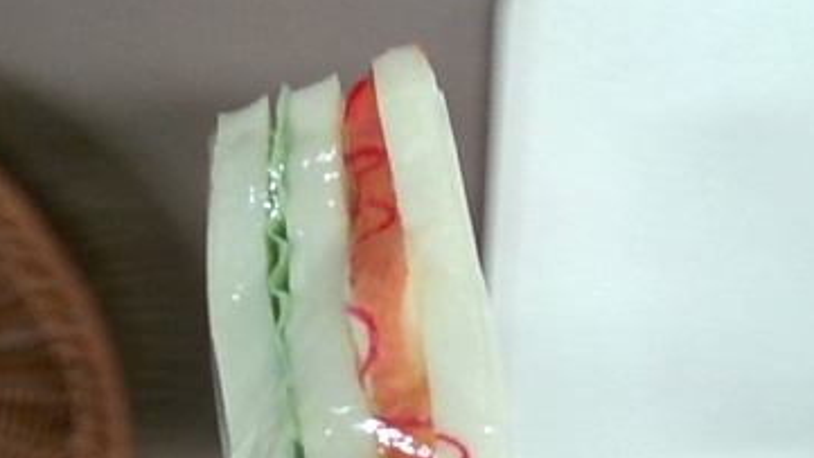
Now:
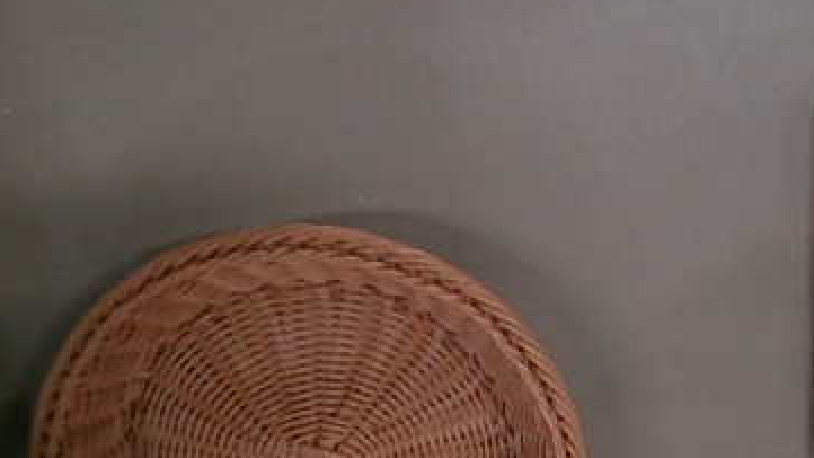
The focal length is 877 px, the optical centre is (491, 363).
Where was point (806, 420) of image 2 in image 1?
hidden
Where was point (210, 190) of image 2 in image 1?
out of view
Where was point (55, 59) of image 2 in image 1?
out of view
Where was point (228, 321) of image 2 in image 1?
out of view
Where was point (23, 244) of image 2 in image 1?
out of view
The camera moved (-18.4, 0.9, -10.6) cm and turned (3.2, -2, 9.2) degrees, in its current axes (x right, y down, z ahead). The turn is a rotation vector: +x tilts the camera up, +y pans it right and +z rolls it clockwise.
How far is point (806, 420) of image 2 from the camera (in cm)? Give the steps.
Same point in image 1: hidden, so can't triangulate
Depth ≈ 52.7 cm
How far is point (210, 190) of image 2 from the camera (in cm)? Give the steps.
Same point in image 1: out of view, so can't triangulate
Depth ≈ 45.9 cm
